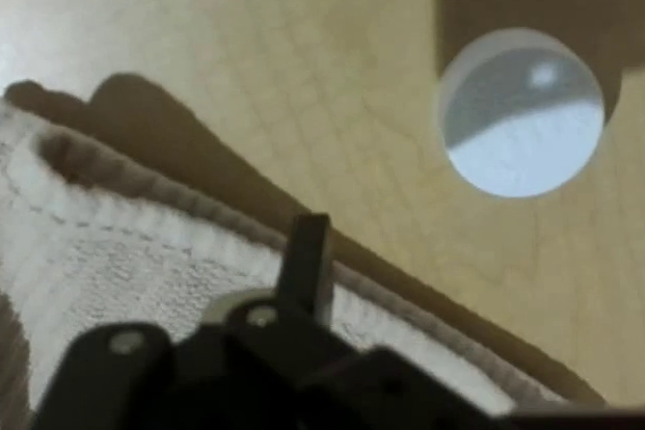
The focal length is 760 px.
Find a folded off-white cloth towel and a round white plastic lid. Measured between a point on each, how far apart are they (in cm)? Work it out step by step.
Folded off-white cloth towel: pixel (113, 272), depth ≈ 20.3 cm
Round white plastic lid: pixel (521, 116), depth ≈ 20.1 cm
Difference in the image plane ≈ 11.6 cm
Depth difference = 20.3 − 20.1 = 0.2 cm
Straight-line distance = √(difference in the image plane² + depth difference²) = √(11.6² + 0.2²) = 11.6 cm
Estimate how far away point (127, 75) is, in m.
0.204
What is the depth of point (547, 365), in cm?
25.5
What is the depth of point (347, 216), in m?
0.227
